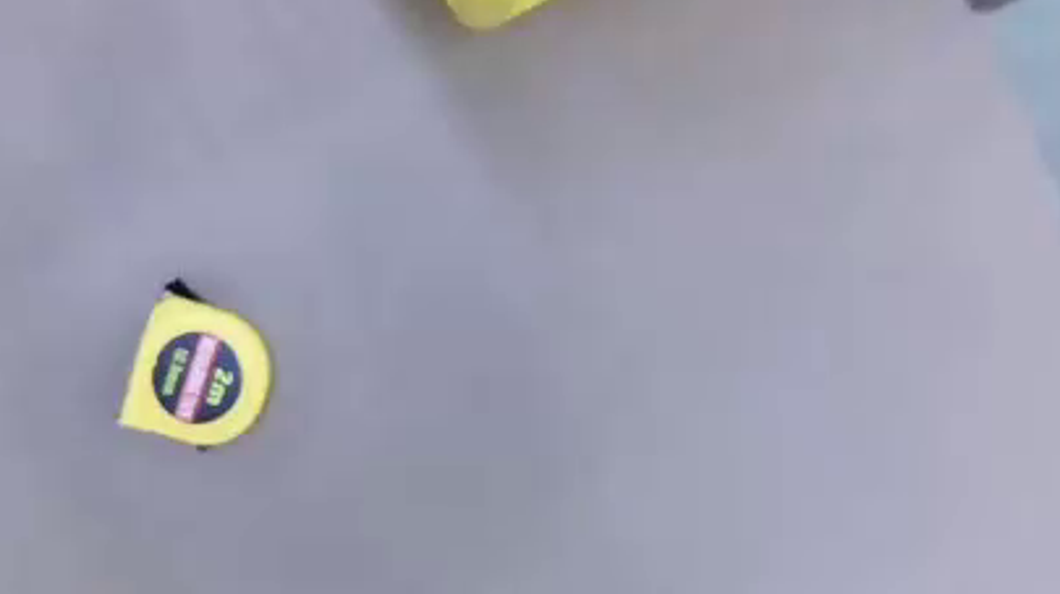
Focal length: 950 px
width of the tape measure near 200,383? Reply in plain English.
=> The tape measure near 200,383 is roughly 0.057 m across.
